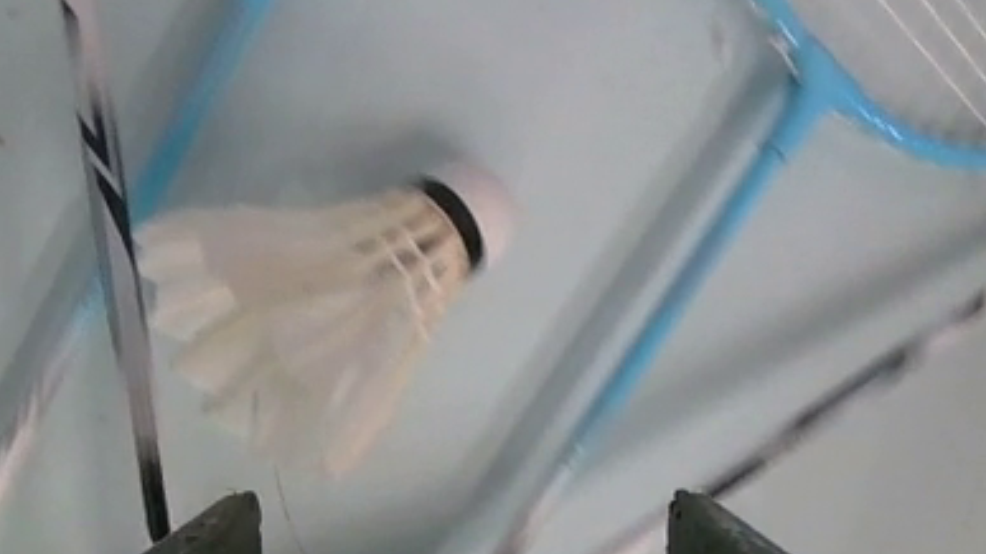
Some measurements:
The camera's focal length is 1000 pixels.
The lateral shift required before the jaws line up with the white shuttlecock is 3.6 centimetres left.
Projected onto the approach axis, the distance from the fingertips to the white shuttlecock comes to 7.7 centimetres.
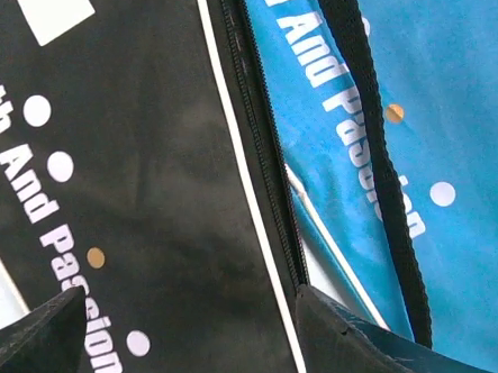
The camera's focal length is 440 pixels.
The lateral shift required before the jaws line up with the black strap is 6.4 centimetres right.
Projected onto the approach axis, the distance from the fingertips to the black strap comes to 10.1 centimetres.
